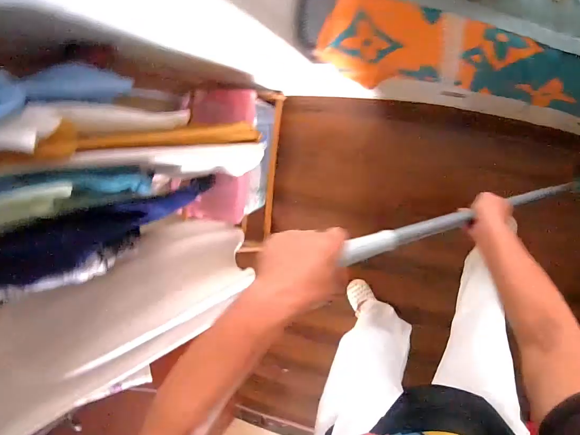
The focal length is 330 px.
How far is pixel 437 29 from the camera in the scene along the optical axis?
0.547 m

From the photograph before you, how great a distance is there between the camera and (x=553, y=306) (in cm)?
25.4

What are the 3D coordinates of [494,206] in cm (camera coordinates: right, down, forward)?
(30.8, -2.3, 42.9)

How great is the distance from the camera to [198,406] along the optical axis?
0.842 ft

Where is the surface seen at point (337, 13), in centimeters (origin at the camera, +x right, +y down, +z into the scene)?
(8.1, -45.8, 62.4)

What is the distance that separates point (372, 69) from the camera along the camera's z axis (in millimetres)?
718

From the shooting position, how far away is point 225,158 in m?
0.948

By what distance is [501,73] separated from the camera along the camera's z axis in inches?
22.96

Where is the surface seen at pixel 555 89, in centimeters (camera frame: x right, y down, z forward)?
(59.2, -32.6, 53.5)

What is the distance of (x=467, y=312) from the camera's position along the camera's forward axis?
0.677m

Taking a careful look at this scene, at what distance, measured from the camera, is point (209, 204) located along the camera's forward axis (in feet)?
3.913

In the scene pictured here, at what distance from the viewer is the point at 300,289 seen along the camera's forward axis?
0.312 meters

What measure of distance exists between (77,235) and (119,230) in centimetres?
11.8
